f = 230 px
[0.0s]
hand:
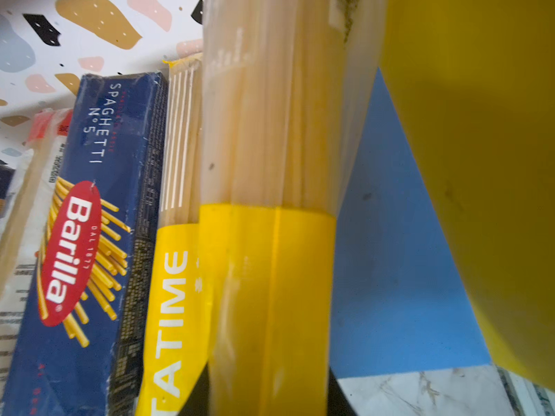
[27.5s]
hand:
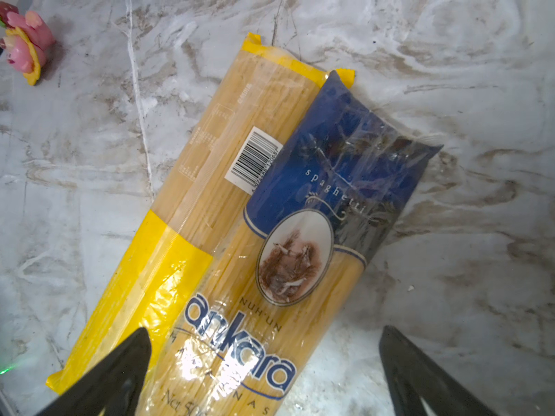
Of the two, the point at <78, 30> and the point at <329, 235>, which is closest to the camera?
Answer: The point at <329, 235>.
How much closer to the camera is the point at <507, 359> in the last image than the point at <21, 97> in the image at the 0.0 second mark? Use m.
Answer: 0.124m.
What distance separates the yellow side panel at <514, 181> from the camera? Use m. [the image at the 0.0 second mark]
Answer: About 0.083m.
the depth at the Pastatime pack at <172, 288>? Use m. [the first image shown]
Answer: About 0.131m.
